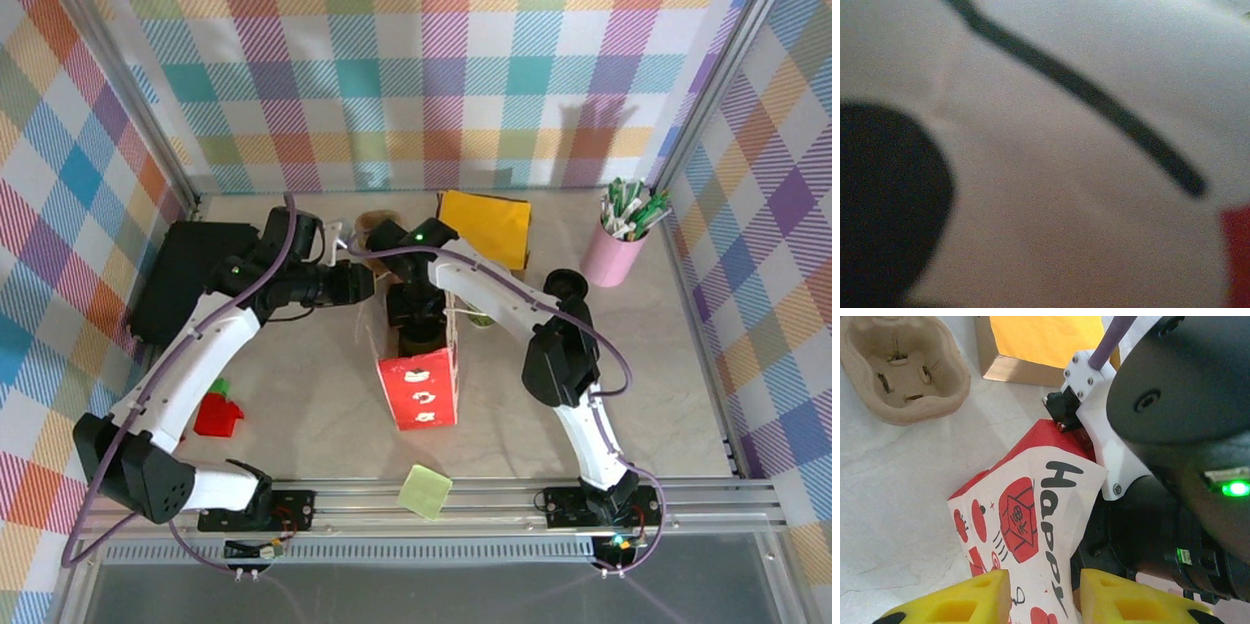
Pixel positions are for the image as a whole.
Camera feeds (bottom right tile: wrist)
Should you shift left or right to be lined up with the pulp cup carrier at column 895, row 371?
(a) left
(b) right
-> (a)
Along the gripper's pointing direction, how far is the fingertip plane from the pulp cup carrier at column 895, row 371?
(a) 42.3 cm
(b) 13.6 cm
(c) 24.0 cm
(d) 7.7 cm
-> (c)
